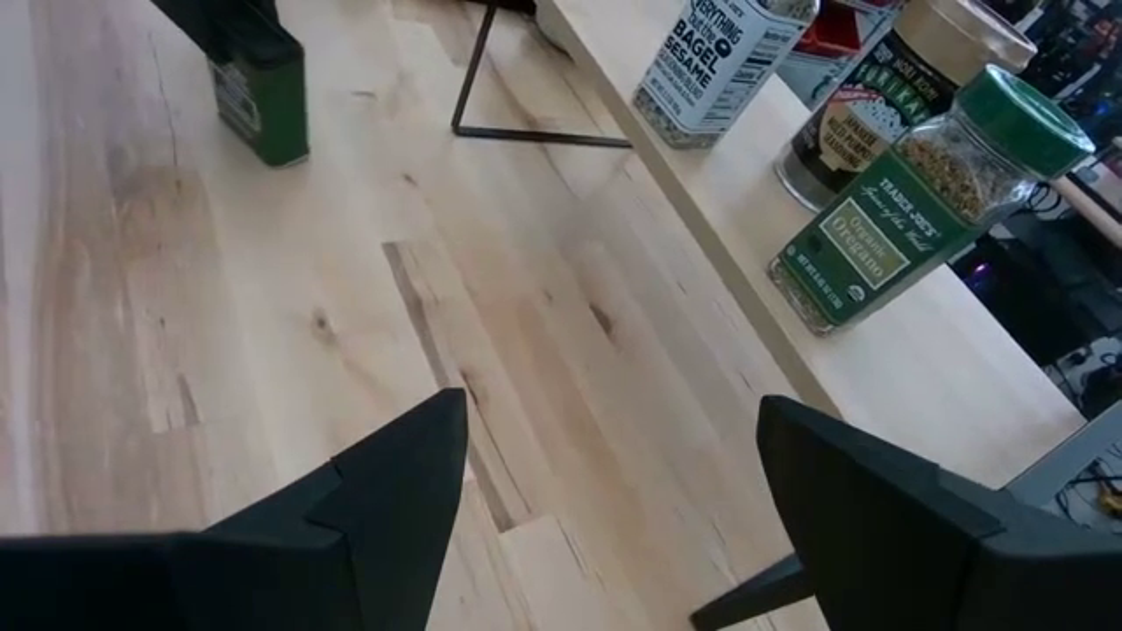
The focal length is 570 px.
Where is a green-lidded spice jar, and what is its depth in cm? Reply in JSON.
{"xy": [952, 177], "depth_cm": 19.6}
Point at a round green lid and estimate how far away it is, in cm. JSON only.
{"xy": [1026, 128], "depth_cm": 17.9}
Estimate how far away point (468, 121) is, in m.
0.486
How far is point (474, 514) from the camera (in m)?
0.291
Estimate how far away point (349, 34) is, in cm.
48.8
